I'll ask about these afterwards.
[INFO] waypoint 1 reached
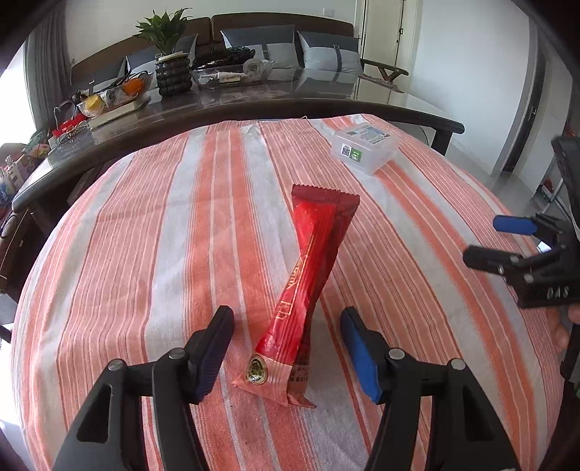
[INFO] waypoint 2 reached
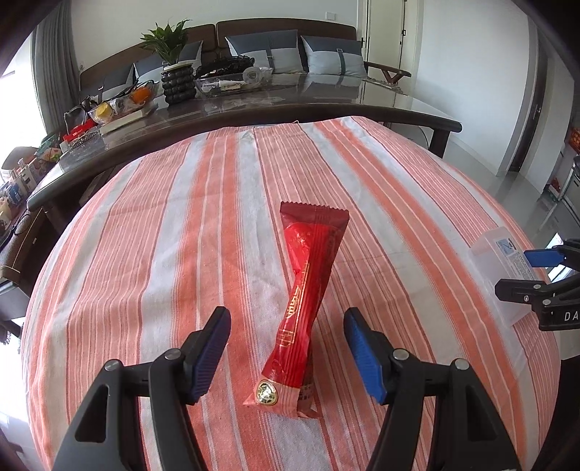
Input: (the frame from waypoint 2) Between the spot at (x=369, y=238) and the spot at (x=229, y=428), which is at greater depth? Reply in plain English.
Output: The farther one is the spot at (x=369, y=238).
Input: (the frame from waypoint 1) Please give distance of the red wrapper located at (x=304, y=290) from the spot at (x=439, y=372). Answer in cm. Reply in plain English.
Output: Approximately 6.7 centimeters.
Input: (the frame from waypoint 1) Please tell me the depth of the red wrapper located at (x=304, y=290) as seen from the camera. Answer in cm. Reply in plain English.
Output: The camera is 9.3 centimeters from the red wrapper located at (x=304, y=290).
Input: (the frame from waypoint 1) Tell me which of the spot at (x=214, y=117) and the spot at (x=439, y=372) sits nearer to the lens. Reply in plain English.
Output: The spot at (x=439, y=372) is nearer.
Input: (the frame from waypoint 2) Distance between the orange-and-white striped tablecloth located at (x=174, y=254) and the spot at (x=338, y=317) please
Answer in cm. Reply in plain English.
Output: Close to 13.5 centimeters.
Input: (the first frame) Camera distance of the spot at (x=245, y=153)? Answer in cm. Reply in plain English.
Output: I'd say 23.8 centimeters.
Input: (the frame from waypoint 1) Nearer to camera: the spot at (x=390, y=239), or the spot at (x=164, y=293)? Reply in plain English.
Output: The spot at (x=164, y=293) is closest.
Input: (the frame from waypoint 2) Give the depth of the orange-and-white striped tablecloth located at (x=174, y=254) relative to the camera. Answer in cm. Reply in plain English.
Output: Maybe 16.7 centimeters.
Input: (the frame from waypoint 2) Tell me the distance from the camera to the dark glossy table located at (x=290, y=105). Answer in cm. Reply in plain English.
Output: Maybe 36.7 centimeters.
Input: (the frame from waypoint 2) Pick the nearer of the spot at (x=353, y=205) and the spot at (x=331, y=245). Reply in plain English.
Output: That would be the spot at (x=331, y=245).
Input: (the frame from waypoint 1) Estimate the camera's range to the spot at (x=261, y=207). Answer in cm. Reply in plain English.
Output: Roughly 17.9 centimeters from the viewpoint.
